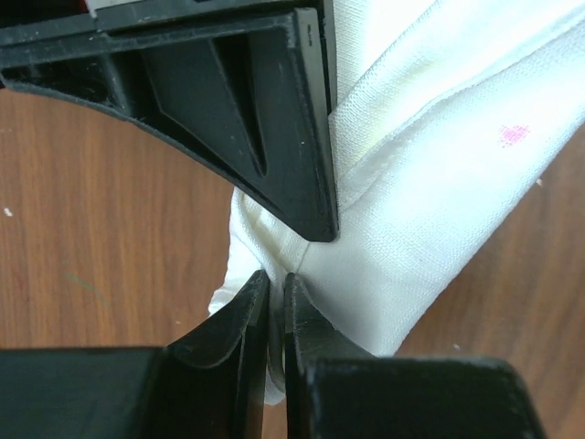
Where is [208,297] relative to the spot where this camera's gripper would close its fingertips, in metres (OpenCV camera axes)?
(-0.037, 0.013, 0.030)

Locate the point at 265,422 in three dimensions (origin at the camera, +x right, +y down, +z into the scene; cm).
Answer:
(-1.7, 10.4, 18.3)

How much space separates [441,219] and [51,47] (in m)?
0.13

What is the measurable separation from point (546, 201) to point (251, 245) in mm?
110

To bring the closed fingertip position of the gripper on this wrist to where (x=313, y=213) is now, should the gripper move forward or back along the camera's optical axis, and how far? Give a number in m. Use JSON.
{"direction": "back", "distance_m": 0.019}

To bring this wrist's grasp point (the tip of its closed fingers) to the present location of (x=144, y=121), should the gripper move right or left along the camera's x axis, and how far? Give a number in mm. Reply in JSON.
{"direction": "left", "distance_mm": 42}

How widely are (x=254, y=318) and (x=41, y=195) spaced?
17.6cm

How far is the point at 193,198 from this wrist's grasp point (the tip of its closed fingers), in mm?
59

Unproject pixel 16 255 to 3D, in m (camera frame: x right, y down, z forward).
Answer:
(-0.174, 0.021, 0.218)

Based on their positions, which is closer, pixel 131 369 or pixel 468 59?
pixel 131 369

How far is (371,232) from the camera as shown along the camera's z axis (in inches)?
5.23

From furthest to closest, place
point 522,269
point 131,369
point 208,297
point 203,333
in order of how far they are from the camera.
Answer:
point 208,297
point 522,269
point 203,333
point 131,369

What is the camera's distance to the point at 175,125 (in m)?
0.12

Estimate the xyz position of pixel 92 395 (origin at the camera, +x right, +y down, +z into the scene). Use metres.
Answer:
(-0.018, 0.015, 0.031)

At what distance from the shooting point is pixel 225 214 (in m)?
0.17

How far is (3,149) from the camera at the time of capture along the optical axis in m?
0.20

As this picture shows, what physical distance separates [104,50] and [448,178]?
0.11 meters

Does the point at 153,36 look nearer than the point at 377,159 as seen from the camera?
Yes

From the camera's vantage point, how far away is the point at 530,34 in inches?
4.01

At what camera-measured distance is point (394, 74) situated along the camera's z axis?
0.12 m

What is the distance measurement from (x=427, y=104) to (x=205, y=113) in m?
0.07

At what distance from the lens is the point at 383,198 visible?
0.424 feet

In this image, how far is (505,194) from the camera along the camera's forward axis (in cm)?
11.8

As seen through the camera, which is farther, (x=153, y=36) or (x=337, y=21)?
(x=337, y=21)

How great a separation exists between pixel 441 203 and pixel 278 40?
0.07m

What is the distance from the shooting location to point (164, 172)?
0.565 feet

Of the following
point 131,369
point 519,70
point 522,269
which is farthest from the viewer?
point 522,269
